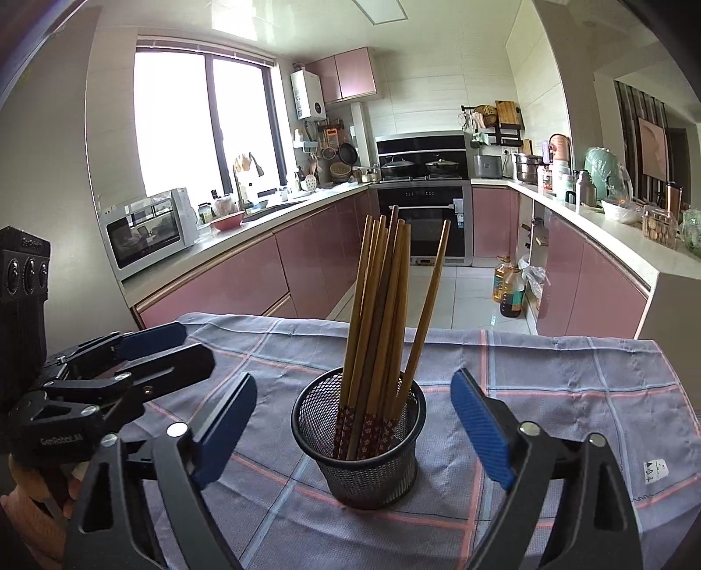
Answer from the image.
I want to know how far the point at (511,274) is from the camera.
Options: 1.5 meters | 3.0 meters
1.5 meters
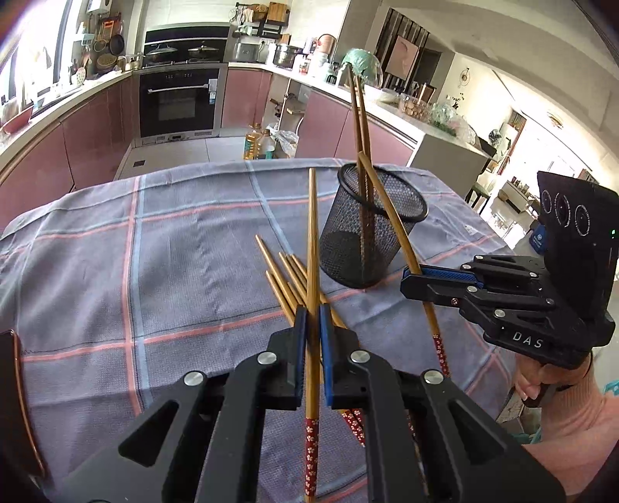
I want to know how far the point at (220,317) is from the camera.
Options: 0.2 meters | 0.7 meters | 0.4 meters
0.2 meters
